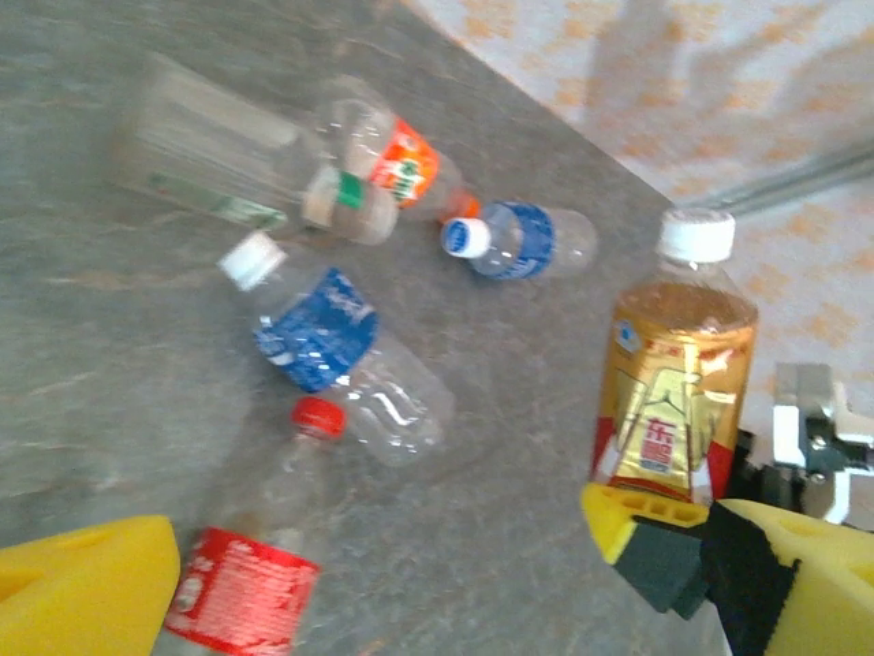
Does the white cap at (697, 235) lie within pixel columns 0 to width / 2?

no

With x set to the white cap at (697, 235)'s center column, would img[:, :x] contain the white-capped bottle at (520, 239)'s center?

yes

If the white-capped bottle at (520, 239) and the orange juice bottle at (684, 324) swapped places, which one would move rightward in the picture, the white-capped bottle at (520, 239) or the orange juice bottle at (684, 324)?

the white-capped bottle

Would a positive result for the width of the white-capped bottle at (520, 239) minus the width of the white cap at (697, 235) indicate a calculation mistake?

no

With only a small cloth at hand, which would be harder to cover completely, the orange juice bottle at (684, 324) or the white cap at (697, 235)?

the orange juice bottle

